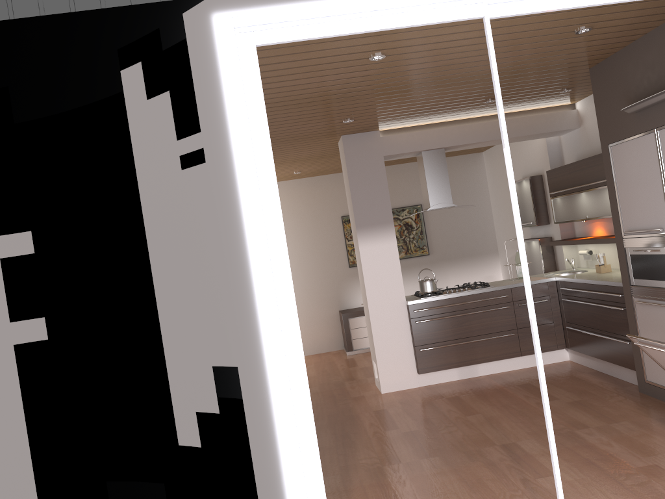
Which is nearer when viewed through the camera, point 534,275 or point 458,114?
point 458,114

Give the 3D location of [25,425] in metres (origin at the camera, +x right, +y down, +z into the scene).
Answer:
(-1.26, 0.72, 2.36)

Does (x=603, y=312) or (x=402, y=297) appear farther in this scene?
(x=402, y=297)

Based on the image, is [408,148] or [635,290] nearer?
[635,290]

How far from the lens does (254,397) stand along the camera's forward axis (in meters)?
2.44

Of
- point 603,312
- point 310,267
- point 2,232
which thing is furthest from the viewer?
point 310,267

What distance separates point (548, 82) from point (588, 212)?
1.43 meters

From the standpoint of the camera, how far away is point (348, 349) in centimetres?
834

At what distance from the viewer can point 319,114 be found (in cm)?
486

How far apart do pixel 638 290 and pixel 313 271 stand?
5079 millimetres

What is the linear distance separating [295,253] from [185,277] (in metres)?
6.41

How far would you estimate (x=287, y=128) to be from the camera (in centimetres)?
521

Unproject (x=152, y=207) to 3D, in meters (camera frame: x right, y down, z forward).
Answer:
(-0.75, -0.18, 2.41)

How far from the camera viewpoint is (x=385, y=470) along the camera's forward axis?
13.0 ft

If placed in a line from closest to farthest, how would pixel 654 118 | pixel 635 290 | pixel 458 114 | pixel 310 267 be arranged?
pixel 654 118
pixel 635 290
pixel 458 114
pixel 310 267

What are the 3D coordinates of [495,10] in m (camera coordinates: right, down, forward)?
(0.74, -1.08, 2.60)

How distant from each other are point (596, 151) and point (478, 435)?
3.30 metres

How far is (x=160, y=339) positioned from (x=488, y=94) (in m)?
3.85

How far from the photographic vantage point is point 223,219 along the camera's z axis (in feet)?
7.98

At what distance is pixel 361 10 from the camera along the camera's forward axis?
2.50 meters

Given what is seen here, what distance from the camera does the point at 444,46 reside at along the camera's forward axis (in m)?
3.59

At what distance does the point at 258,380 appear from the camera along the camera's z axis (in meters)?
2.44

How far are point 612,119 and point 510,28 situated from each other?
63.2 inches
